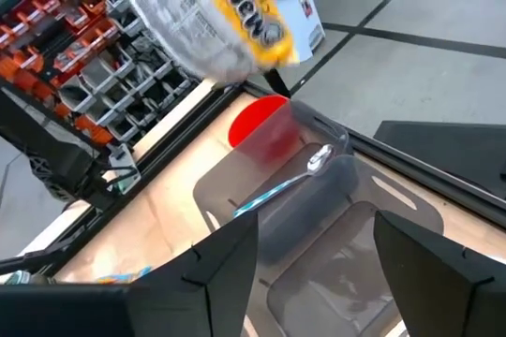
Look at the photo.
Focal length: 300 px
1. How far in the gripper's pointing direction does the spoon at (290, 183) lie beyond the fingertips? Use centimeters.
About 30.7 centimeters along the axis.
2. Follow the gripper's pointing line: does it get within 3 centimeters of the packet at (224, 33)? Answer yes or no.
no
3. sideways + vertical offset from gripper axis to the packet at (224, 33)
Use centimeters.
It's 4.6 centimeters left and 6.9 centimeters up in the gripper's frame.
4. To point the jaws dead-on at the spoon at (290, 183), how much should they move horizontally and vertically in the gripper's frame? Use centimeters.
Aligning the claw with the spoon at (290, 183) in gripper coordinates takes 0.6 centimeters left and 11.5 centimeters down.
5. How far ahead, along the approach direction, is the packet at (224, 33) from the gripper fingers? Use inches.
Roughly 3.7 inches.
